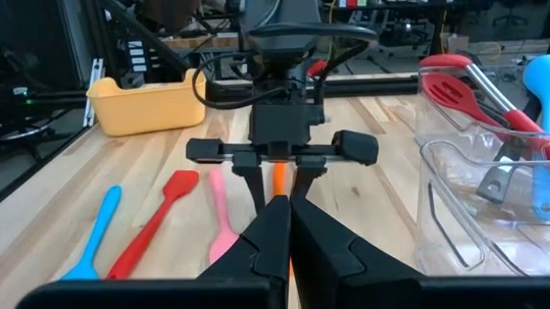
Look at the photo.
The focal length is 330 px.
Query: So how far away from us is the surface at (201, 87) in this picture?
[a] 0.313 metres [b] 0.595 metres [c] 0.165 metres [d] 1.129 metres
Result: [b]
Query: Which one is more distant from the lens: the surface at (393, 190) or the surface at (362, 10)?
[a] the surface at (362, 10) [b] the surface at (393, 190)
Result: [a]
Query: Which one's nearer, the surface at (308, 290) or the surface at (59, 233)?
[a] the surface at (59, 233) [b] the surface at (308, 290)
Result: [b]
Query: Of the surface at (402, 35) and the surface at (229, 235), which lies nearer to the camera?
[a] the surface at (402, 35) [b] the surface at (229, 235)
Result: [b]
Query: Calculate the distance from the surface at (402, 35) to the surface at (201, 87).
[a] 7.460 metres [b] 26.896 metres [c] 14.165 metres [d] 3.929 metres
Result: [d]
